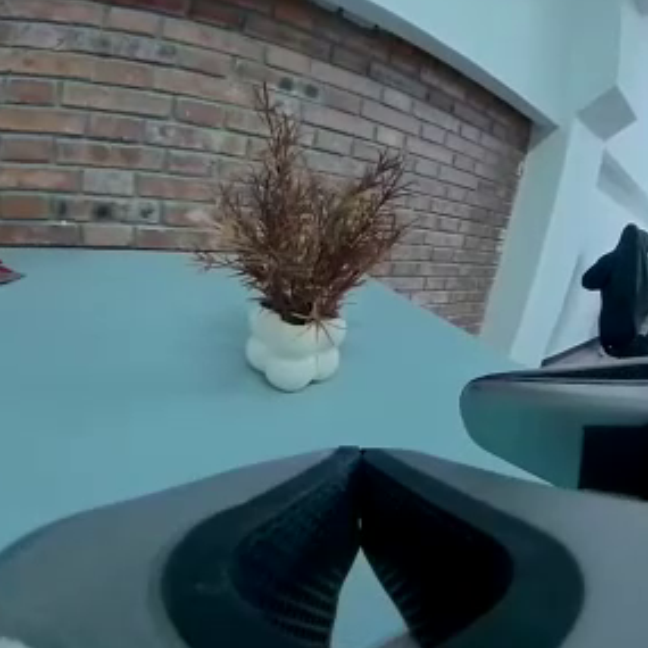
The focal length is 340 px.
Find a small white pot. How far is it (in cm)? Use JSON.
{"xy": [294, 358], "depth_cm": 33.0}
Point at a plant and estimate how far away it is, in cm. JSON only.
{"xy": [298, 237], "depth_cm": 28.3}
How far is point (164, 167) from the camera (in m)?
0.670
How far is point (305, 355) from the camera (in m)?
0.335
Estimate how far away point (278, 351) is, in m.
0.328
